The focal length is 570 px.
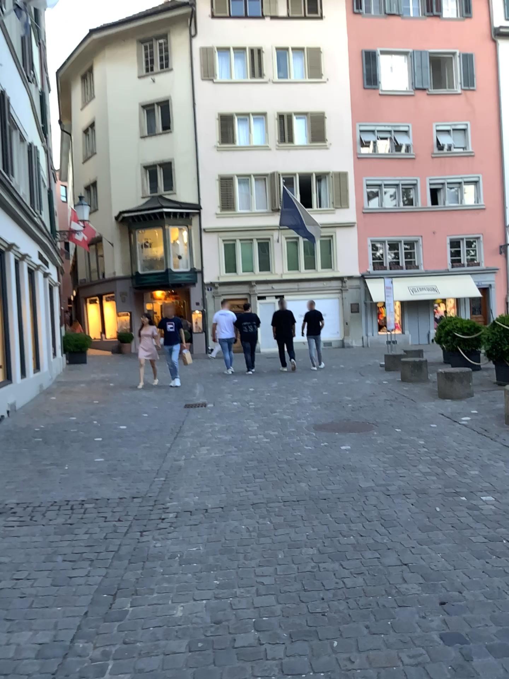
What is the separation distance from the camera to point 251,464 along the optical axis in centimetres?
491

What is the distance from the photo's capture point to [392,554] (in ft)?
9.72

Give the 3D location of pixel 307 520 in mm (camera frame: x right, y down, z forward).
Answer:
(339, 1175, 3541)

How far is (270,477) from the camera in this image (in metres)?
4.50

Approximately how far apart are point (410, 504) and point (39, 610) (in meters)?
2.30

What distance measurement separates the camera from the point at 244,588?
2695 millimetres

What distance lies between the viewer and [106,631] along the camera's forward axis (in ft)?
7.95

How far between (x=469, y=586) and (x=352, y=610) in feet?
1.91

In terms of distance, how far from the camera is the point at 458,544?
3.06m

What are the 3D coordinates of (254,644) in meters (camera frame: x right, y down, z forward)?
(0.00, 1.24, 2.24)

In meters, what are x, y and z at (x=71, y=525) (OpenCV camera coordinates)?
(-1.19, 1.26, 3.70)

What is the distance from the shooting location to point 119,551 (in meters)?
3.24

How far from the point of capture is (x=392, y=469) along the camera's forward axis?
4.48 metres

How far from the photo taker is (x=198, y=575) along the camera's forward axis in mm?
2871
